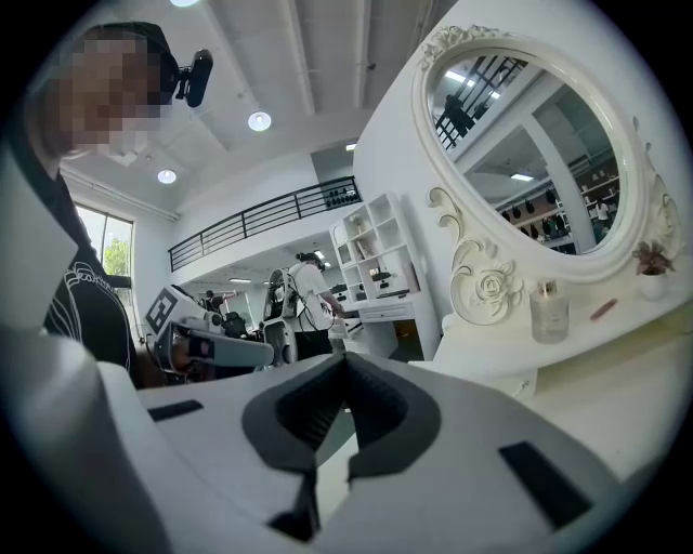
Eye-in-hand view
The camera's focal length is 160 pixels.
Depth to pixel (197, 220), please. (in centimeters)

Pixel (197, 220) sits about 383.8 cm away.

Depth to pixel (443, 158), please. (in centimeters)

Pixel (443, 158) sits about 26.6 cm away.

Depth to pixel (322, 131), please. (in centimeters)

Pixel (322, 131) sits about 381.1 cm away.

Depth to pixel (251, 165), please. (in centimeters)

Pixel (251, 165) sits about 383.8 cm away.

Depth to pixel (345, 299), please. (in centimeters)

Pixel (345, 299) sits about 283.1 cm away.

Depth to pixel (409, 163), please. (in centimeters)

Pixel (409, 163) sits about 153.0 cm away.

